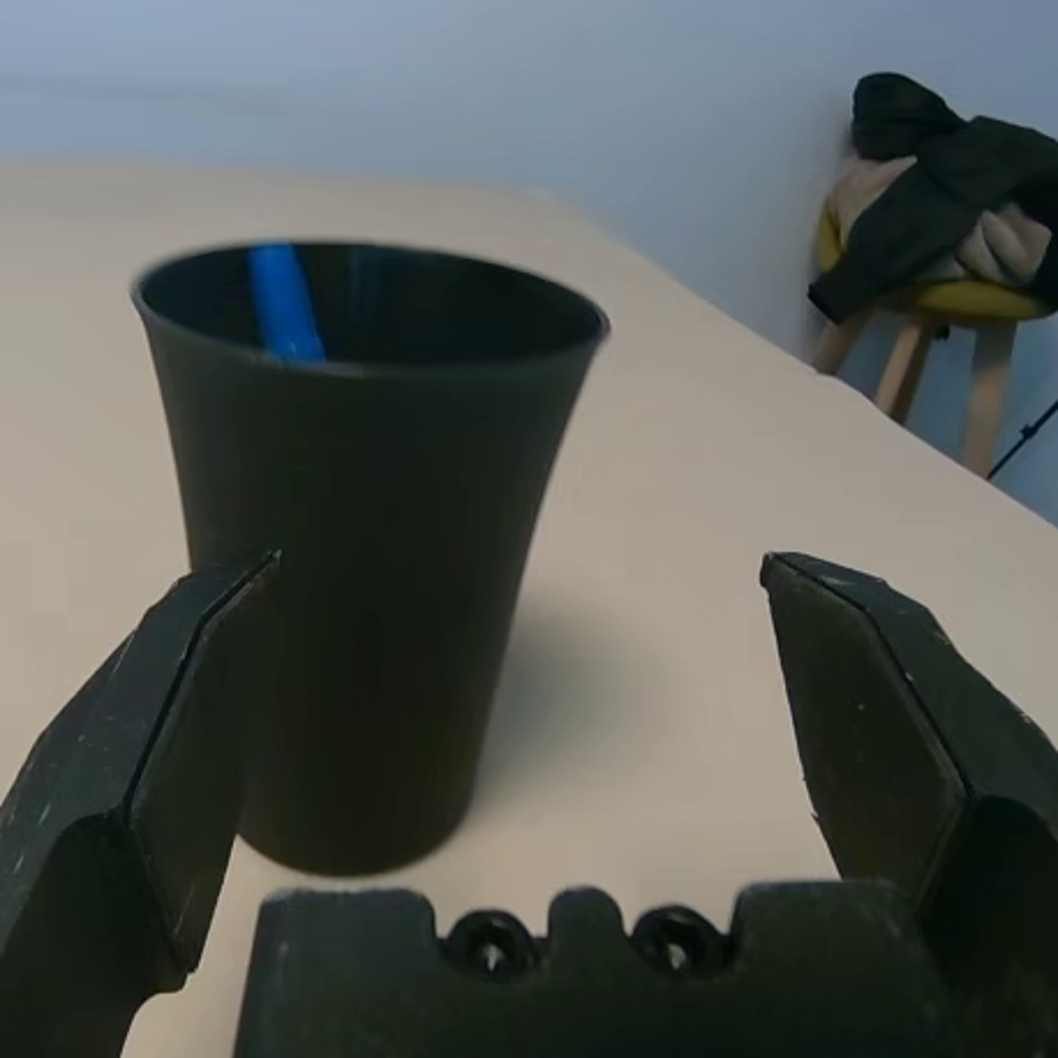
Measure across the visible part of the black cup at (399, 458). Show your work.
Physical span: about 12.5 cm
Opposite edges: (357, 245), (468, 800)
Apparent span = sqrt((468 - 357)^2 + (800 - 245)^2) = 566 px
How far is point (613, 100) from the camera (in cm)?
137.5
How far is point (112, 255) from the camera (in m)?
0.624
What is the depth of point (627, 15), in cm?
131.5
